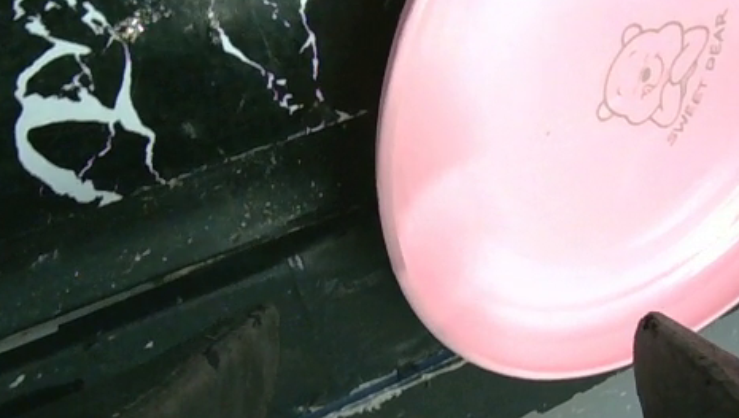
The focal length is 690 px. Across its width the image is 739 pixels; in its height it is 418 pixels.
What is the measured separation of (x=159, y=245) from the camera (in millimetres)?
181

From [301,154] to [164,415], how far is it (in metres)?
0.096

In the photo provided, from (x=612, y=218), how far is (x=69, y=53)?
166mm

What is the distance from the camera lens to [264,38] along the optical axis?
0.528 feet

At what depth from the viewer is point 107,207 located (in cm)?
17.2

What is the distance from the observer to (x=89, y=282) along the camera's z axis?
18.0 centimetres

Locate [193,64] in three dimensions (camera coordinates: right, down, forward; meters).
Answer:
(-0.038, -0.031, 0.158)

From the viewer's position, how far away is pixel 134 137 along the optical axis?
0.162 metres

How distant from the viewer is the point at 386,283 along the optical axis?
0.214 meters

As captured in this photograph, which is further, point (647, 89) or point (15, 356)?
point (647, 89)

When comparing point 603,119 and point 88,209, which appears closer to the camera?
point 88,209

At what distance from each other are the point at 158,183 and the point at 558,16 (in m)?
0.109

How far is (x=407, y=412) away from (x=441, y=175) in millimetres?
98

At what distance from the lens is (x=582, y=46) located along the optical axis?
18.7cm

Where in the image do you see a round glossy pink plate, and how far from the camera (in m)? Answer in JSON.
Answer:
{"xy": [658, 94], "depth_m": 0.206}

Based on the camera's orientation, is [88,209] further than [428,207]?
No

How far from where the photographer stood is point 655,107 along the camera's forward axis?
209mm

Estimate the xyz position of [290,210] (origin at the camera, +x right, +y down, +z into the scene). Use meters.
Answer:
(-0.021, 0.001, 0.190)
